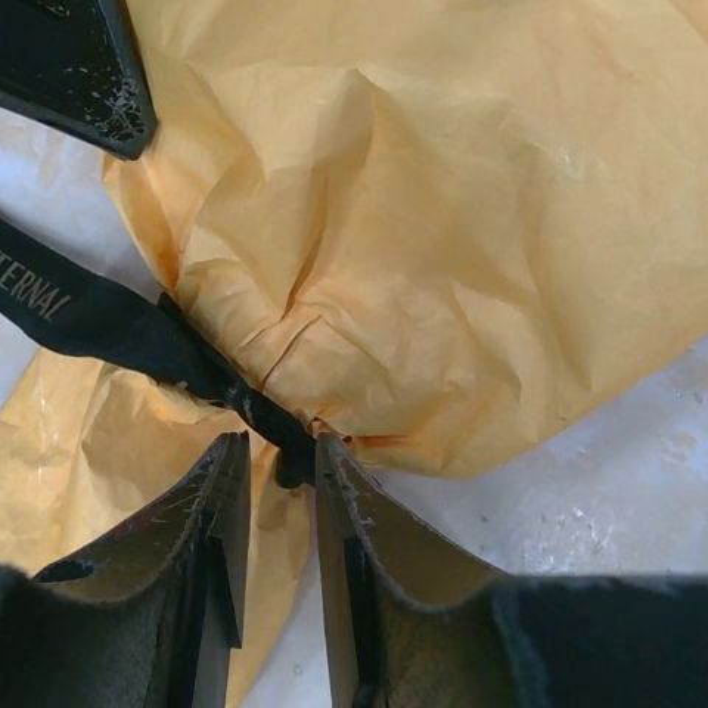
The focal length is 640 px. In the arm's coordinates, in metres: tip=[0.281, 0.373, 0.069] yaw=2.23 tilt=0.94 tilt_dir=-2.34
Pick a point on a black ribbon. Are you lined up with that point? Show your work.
Black ribbon: at (75, 310)
Going straight down, the gripper lands at: (285, 443)
Error right in the picture ≈ -0.054 m
Error up in the picture ≈ 0.033 m
Picture right, in the arm's axes = (cos(yaw), sin(yaw)) = (cos(2.23), sin(2.23)) = (-0.612, 0.790)
Picture up, in the arm's axes = (-sin(yaw), cos(yaw)) = (-0.790, -0.612)
Move = error right * picture right + error up * picture up = -0.054 * (-0.612, 0.790) + 0.033 * (-0.790, -0.612) = (0.007, -0.063) m
Goal = tip + move = (0.281, 0.373) + (0.007, -0.063) = (0.288, 0.310) m
Distance to move = sqrt(0.007^2 + (-0.063)^2) = 0.063 m
Lined up (within 0.02 m)? 0.063 >= 0.02, so no
